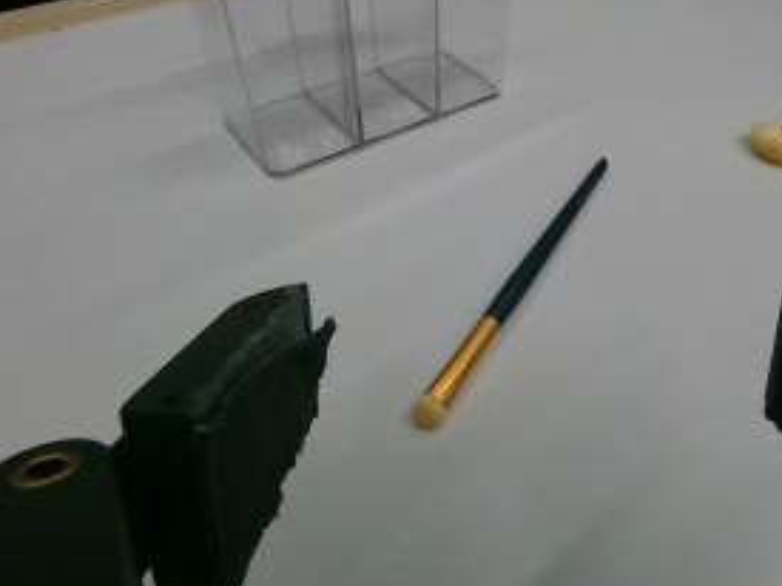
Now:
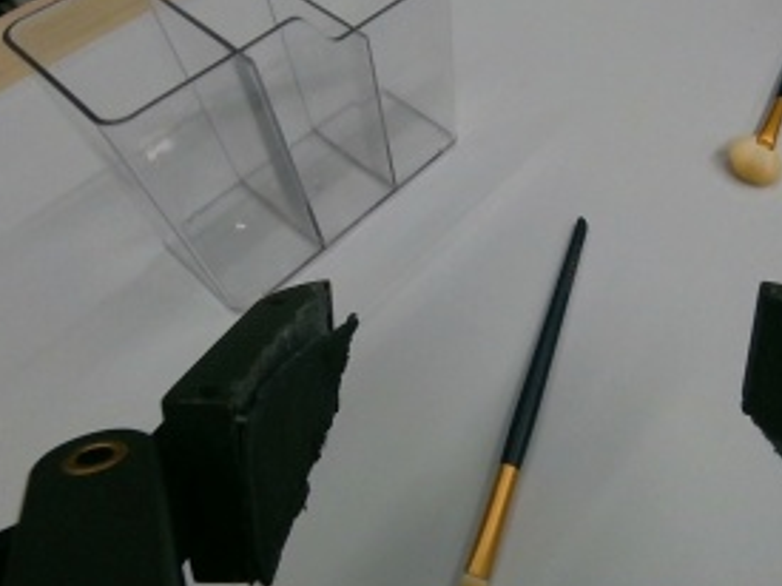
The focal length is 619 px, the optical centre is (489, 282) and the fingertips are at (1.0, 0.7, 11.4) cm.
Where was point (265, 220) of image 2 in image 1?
[317, 120]
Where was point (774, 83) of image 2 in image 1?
out of view
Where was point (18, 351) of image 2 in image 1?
[71, 175]
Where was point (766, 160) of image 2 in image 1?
out of view
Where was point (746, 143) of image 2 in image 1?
[771, 128]
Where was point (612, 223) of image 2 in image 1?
[631, 172]
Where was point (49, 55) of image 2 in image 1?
out of view
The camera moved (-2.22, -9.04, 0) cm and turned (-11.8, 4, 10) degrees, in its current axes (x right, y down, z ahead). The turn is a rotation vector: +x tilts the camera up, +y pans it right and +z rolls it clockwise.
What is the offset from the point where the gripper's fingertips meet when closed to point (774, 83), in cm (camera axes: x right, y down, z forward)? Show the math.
Same point in image 1: out of view, so can't triangulate
Estimated depth ≈ 31.2 cm
Right of the camera ≈ 14.5 cm
Down from the camera ≈ -10.1 cm
Offset = (right, down, depth) − fingertips = (14.5, -10.1, 31.2) − (1.0, 0.7, 11.4) = (13.5, -10.8, 19.8) cm
Is that point where the fingertips would close? no
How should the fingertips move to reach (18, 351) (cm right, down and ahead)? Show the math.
Same point in image 1: (71, 175)
Lens distortion: small
Without the rotation = (71, 175) rotated by (11.8, -4, -10) degrees = (-43, 116)
Parallax in y = 116 − 351 = -235 px
Pixels from centre = 116 − 282 = -166 px
Depth = (focal length × move down − pixels from centre × move ahead) / parallax = (619 × (-9.04) − (-166) × 0) / (-235) = (-5595.76 − 0) / (-235) = -5595.76 / (-235) = 23.8 cm
Right of the camera ≈ -18.3 cm
Down from the camera ≈ 2.7 cm
Offset = (right, down, depth) − fingertips = (-18.3, 2.7, 23.8) − (1.0, 0.7, 11.4) = (-19.3, 2.0, 12.4) cm
Is that point where the fingertips would close? no
